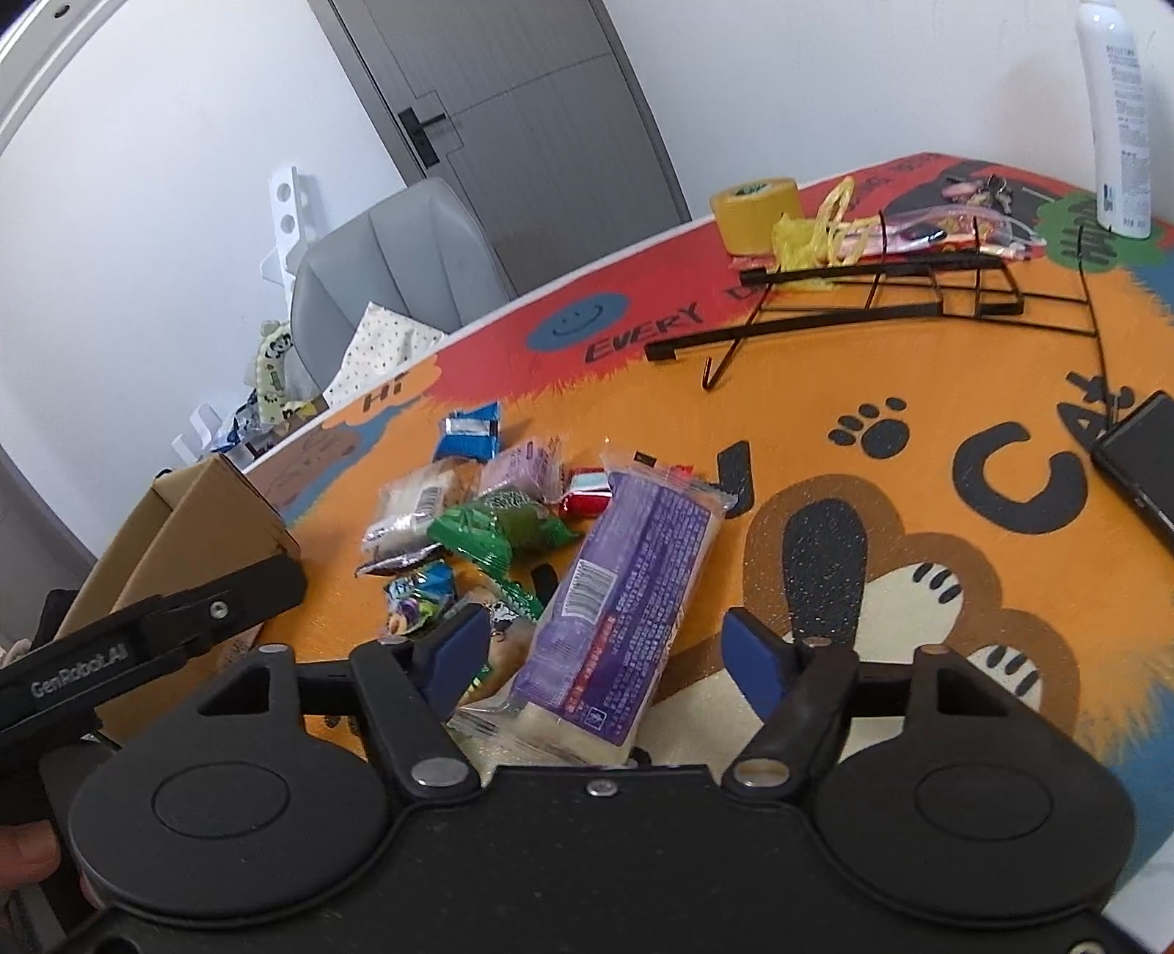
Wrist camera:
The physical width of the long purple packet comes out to 4.5 cm.
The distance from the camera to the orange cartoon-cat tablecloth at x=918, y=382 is 25.6 cm.
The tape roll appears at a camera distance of 40.7 cm.
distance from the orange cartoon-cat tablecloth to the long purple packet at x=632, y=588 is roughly 19.3 cm
